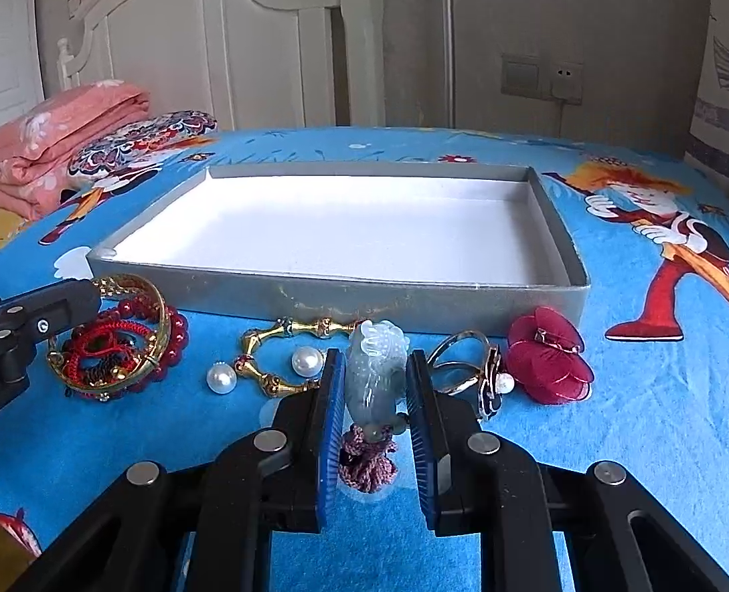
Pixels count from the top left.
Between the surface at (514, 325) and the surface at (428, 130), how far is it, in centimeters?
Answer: about 42.6 centimeters
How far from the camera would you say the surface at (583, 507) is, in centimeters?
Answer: about 6.0 centimeters
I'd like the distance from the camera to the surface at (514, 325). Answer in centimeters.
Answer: about 17.6 centimeters
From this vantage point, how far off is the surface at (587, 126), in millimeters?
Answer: about 719 millimeters
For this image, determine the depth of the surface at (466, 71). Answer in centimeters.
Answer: about 77.1 centimeters
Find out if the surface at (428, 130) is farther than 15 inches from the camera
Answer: yes
